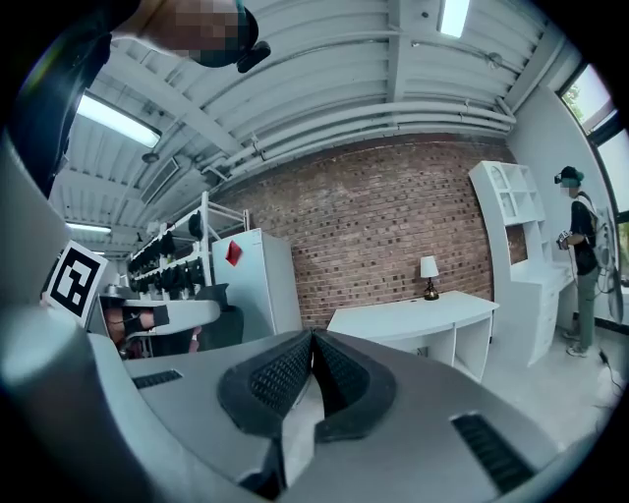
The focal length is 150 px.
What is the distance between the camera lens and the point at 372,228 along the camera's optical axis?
1.339 m

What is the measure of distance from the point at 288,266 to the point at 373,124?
1.653 m

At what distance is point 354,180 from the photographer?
1.396 meters

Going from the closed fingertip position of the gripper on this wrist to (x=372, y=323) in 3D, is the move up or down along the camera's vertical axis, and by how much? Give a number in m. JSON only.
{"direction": "down", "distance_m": 0.433}

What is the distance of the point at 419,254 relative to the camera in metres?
1.220

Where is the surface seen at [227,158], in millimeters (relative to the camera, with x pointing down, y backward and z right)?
(-1130, -1402, -1055)

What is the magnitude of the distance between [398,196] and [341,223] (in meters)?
0.635

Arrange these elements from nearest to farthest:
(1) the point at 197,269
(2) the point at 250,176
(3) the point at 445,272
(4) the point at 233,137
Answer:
(1) the point at 197,269 → (3) the point at 445,272 → (4) the point at 233,137 → (2) the point at 250,176

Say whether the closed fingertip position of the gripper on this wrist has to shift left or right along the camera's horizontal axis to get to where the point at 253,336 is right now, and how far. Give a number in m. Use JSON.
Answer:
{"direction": "left", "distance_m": 0.452}

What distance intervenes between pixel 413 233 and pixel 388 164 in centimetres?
76.6

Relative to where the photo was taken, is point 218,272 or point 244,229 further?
point 244,229

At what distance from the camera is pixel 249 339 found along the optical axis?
938 millimetres

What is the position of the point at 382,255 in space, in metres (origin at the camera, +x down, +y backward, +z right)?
(0.022, -1.308, 0.626)

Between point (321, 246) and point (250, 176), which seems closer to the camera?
point (321, 246)

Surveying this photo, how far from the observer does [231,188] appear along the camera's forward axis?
1804 mm

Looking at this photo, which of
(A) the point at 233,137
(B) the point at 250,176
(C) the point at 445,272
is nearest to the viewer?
(C) the point at 445,272

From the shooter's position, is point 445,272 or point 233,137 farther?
point 233,137

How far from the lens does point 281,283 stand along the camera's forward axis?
1.135m

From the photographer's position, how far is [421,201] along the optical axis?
4.017 ft

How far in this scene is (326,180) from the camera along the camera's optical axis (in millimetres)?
1469

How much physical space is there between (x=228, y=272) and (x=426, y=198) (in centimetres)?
189.6

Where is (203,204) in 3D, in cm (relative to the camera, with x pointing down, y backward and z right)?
(-42.4, -105.2, -97.5)

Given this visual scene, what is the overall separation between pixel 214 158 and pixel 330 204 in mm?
1527

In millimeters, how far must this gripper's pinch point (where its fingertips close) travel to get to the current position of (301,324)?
1448

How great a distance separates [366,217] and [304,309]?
3.699 ft

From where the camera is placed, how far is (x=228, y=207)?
1.790m

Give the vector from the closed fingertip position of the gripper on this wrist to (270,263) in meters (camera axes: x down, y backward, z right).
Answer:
(0.020, -0.914, -0.320)
